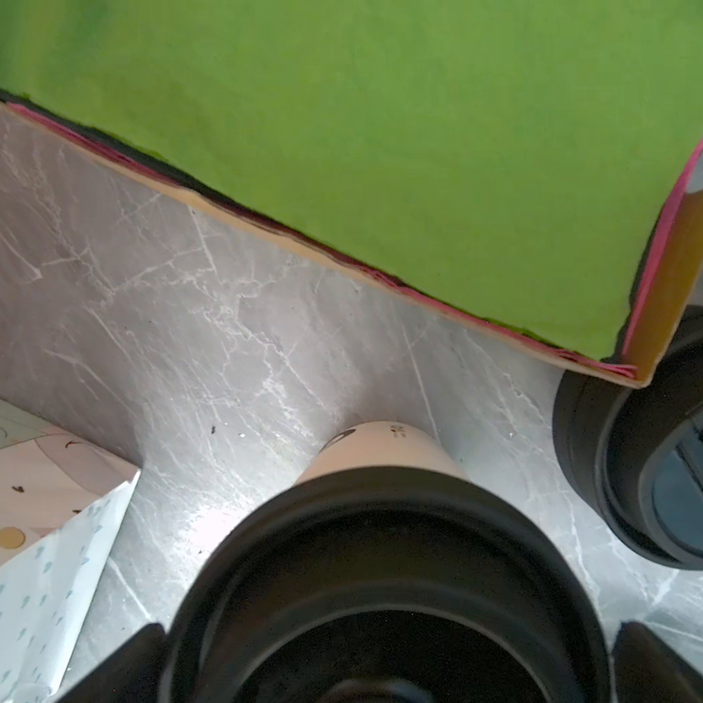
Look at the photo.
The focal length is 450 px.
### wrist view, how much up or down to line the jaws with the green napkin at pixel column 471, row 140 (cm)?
Offset is 9.0 cm up.

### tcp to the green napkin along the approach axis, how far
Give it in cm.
9.4 cm in the pointing direction.

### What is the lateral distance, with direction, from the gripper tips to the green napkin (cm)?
2.3 cm to the right or so.

